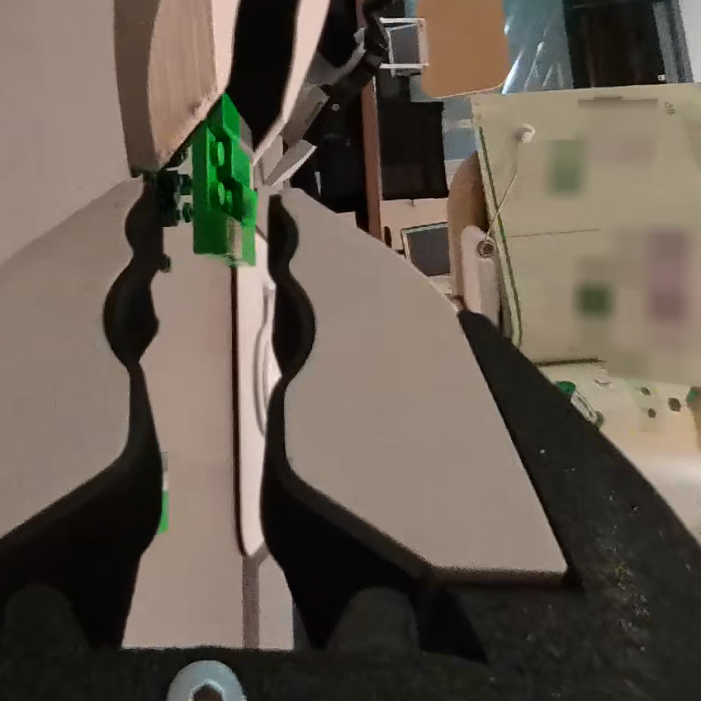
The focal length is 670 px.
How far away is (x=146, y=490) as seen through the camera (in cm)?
7.6

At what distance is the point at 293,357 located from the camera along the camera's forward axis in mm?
101

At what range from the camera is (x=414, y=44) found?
2.019 m

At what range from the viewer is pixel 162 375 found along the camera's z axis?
306mm

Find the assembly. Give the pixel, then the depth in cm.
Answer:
(222, 190), 12.4 cm

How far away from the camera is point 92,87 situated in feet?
0.744

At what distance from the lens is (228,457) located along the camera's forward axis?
0.426m

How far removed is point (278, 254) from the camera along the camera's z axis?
0.114 meters

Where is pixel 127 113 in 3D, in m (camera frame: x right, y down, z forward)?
(-0.041, -0.043, 0.112)

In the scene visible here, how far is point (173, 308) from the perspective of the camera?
32.3 centimetres
